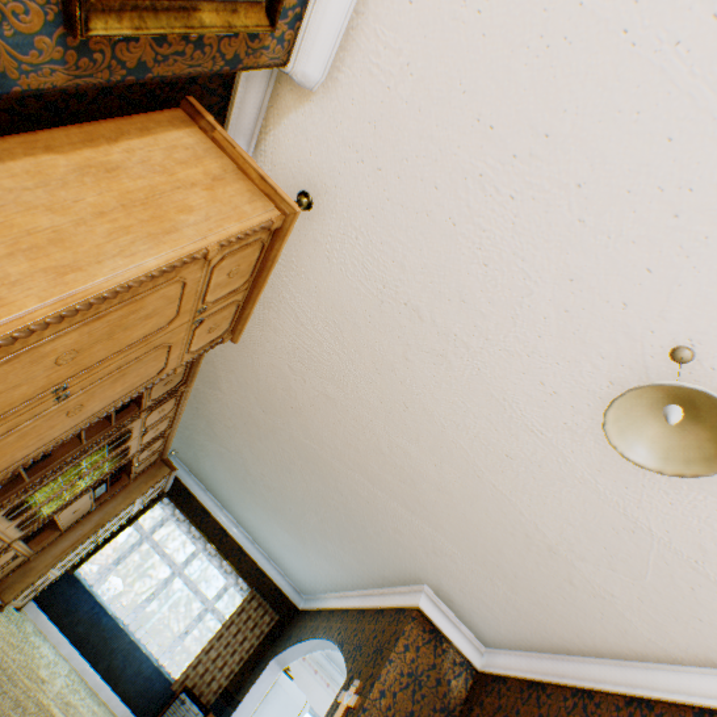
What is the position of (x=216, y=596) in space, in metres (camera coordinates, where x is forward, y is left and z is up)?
(7.70, 2.68, -4.49)

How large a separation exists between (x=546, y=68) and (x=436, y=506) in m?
3.55

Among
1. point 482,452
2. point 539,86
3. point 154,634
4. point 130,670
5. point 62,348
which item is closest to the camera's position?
point 62,348

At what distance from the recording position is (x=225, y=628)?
7.37m

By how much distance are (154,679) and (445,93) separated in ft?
29.0

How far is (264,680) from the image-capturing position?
23.1 ft

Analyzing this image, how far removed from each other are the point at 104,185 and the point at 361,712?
5.23 meters

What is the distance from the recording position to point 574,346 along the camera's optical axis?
2.56 m

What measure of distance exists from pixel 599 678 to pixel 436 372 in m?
3.31

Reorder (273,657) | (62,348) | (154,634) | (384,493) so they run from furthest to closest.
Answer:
(154,634), (273,657), (384,493), (62,348)

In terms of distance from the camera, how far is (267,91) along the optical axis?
110 inches

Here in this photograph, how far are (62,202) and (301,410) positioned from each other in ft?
10.6

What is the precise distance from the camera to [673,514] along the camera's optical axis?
2.76 meters

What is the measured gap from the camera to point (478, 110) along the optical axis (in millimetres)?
2210

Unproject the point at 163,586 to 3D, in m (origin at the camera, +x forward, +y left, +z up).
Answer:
(7.40, 3.54, -4.14)

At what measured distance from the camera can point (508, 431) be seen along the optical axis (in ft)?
10.4

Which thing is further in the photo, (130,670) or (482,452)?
(130,670)

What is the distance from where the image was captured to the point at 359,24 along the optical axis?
7.59ft

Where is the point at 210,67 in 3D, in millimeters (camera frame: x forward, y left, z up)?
(2025, 711, 1393)

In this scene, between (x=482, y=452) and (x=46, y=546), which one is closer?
(x=482, y=452)

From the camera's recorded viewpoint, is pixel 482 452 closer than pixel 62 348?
No

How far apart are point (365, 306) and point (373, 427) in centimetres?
132

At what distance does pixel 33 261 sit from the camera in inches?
63.0
